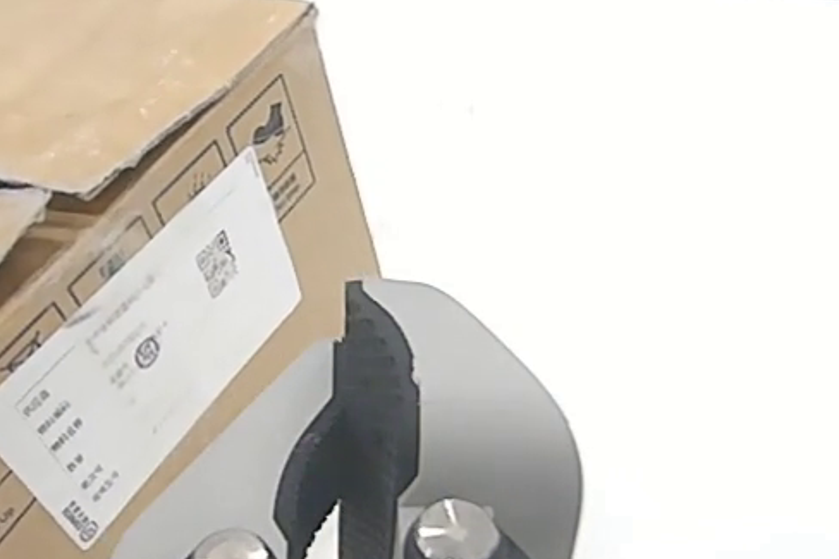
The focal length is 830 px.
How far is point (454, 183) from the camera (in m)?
0.46
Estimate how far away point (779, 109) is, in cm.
44.2
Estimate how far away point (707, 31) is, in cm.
50.1
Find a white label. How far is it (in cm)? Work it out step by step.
Location: (129, 375)
Endpoints: (25, 483), (283, 236)
Size in pixels = √((283 − 25)² + (483 − 236)²) = 357 px
Actual size ≈ 12.8 cm
Depth = focal length × actual size ÷ size in pixels = 830 × 12.8 ÷ 357 = 29.8 cm
